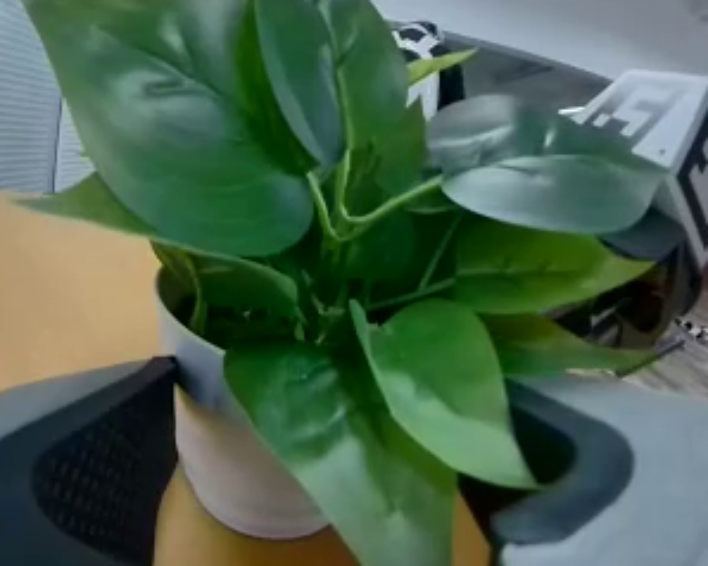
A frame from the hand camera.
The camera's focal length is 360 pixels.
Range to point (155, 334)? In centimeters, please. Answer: The depth is 25.3 centimeters.
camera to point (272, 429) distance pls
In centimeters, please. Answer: Approximately 7.0 centimeters.
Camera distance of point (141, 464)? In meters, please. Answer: Its depth is about 0.074 meters.
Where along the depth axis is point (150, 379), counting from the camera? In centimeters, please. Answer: Close to 7.5 centimeters.
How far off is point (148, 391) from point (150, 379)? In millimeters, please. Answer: approx 3 millimeters
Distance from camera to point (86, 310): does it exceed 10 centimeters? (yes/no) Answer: yes
